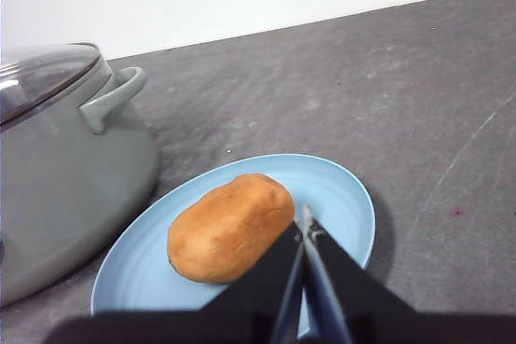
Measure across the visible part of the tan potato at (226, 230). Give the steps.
Real size ~ 8.8 cm
Endpoints: (179, 272), (280, 184)
Size in pixels = sqrt((280 - 179)**2 + (272 - 184)**2) = 134 px
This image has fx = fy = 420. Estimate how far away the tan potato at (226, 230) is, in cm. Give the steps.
Depth = focal length * real size / size in pixels = 420 * 8.8 / 134 = 27.6 cm
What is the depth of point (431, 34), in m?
0.58
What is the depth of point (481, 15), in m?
0.59
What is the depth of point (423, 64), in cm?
51.0
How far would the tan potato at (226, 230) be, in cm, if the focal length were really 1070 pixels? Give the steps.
Depth = focal length * real size / size in pixels = 1070 * 8.8 / 134 = 70.3 cm
